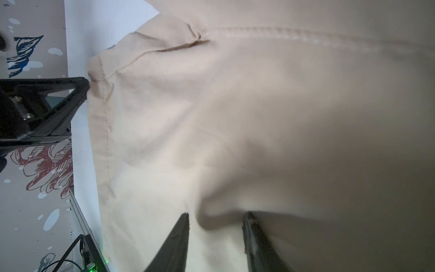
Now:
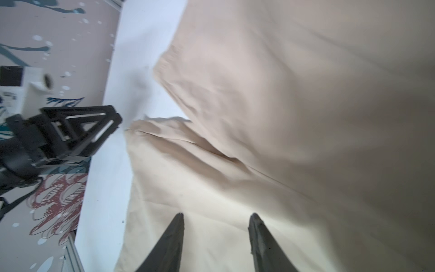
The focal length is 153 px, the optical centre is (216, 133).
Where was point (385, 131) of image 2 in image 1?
out of view
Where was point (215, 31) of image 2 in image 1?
out of view
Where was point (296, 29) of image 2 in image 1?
out of view
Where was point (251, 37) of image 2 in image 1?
out of view
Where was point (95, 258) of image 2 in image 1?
[90, 208]
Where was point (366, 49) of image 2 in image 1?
out of view
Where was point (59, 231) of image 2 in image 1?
[58, 186]
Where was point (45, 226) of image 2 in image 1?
[41, 182]
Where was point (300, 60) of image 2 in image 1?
out of view
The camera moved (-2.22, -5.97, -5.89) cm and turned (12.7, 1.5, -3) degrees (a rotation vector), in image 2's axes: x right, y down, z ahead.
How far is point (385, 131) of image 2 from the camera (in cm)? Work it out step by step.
Match in image 1: out of view, so can't triangulate
Depth by eye ≈ 10.4 cm
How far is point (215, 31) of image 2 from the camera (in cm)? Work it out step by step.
Match in image 1: out of view, so can't triangulate
Depth by eye ≈ 20.5 cm
